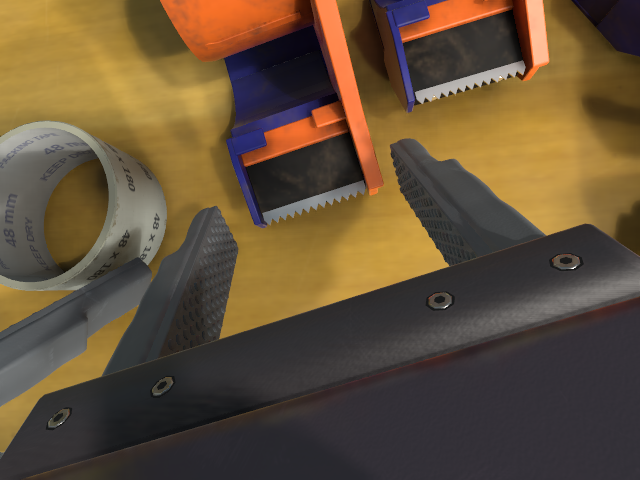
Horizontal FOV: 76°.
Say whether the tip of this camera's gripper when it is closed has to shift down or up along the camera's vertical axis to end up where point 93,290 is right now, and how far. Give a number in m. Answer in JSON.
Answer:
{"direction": "down", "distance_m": 0.040}

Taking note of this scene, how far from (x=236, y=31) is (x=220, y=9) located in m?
0.012

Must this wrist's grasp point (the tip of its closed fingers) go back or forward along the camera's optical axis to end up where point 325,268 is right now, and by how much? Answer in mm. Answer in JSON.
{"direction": "forward", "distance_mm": 41}

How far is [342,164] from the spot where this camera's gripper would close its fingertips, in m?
0.026

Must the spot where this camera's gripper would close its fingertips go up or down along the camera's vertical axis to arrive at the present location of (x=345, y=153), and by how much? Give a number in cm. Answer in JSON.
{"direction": "up", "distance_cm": 2.3}

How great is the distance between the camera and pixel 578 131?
21.6 centimetres

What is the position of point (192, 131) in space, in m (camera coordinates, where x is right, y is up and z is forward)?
(-0.076, 0.064, 0.246)

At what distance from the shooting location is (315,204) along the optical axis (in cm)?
19.8

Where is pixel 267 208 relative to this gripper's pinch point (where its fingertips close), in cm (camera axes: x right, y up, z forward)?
(-2.1, -0.3, 1.6)

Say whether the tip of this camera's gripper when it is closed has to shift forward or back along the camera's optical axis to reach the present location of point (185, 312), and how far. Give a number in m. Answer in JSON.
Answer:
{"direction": "back", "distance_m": 0.063}

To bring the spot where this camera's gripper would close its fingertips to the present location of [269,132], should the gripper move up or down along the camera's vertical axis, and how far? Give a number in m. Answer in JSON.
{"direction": "up", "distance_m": 0.033}

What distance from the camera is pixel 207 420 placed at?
0.207 feet

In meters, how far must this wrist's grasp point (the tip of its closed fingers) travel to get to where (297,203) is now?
0.016

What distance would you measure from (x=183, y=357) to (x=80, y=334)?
117mm

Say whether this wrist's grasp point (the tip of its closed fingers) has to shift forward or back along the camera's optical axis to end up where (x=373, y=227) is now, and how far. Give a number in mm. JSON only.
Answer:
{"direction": "forward", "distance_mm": 40}

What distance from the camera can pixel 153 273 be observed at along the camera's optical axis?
9.40 inches

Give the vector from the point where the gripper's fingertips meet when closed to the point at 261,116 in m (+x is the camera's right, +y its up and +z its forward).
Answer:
(-0.025, 0.044, 0.024)

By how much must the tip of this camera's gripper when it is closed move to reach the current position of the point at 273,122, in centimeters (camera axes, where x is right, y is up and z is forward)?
(-1.8, 3.8, 1.4)

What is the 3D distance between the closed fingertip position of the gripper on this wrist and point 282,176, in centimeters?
2.3

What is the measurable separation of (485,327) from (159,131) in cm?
23.7
